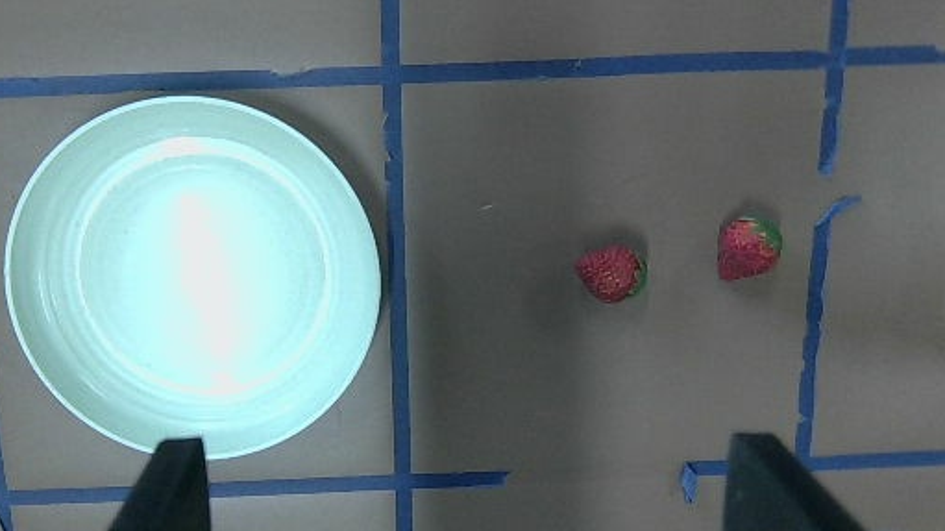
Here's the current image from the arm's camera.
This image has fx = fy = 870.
The gap from the gripper tips to the red strawberry located at <613, 272> is around 31.2 centimetres.
